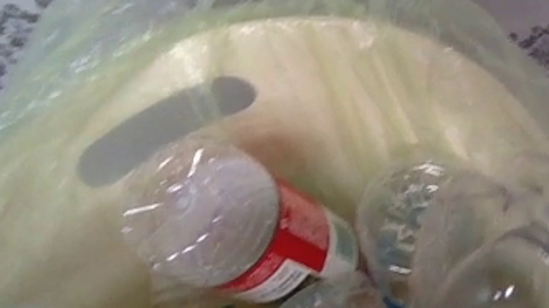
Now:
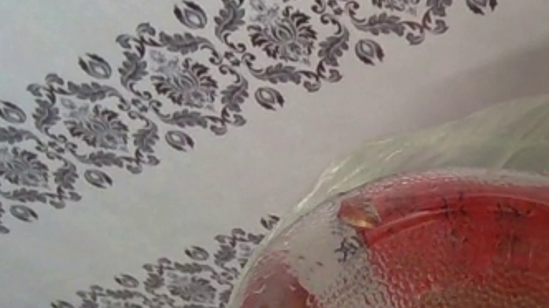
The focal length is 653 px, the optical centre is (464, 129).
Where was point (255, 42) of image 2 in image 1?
out of view
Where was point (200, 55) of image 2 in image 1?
out of view
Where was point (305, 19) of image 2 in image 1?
out of view
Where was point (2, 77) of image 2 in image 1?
out of view
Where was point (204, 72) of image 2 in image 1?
out of view
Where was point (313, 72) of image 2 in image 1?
out of view
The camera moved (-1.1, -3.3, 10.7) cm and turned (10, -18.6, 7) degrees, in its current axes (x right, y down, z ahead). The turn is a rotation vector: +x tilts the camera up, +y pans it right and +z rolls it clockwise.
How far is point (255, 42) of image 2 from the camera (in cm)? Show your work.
Match in image 1: out of view, so can't triangulate
Depth ~ 30.4 cm
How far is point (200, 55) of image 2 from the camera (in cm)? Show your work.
Match in image 1: out of view, so can't triangulate
Depth ~ 30.8 cm
